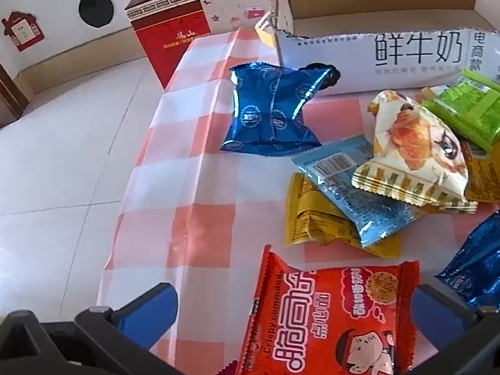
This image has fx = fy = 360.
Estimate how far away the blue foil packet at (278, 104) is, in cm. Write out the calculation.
Actual size: about 7.7 cm
Opposite edges: (273, 156), (283, 67)
Size in the image = sqrt((283 - 273)^2 + (156 - 67)^2) = 90 px
Depth = focal length * actual size / size in the image = 360 * 7.7 / 90 = 30.8 cm
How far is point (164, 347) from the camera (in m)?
0.23
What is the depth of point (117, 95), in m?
0.93
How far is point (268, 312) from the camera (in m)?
0.21
